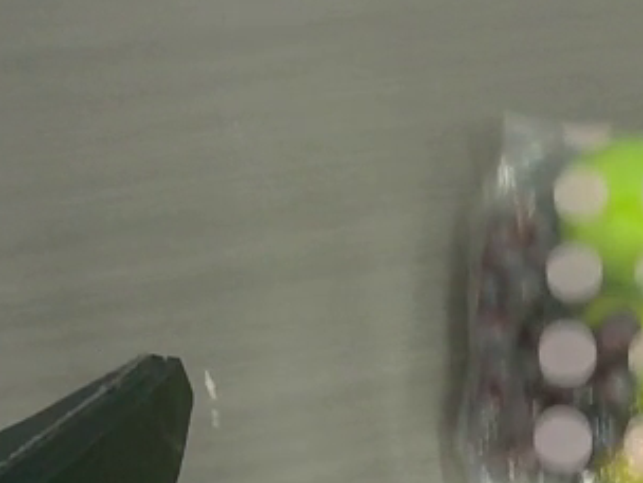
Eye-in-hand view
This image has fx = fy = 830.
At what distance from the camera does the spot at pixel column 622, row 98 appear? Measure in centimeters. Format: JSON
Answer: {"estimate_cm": 49.4}
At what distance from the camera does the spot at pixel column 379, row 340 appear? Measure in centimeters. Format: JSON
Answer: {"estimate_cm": 44.9}
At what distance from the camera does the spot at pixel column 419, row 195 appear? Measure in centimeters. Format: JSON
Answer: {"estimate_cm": 47.6}
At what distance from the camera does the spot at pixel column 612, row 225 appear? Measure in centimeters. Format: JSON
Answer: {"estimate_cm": 38.8}
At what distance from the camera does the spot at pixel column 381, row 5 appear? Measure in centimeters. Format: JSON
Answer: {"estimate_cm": 51.8}
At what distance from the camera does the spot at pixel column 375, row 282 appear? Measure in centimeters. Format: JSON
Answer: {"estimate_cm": 45.9}
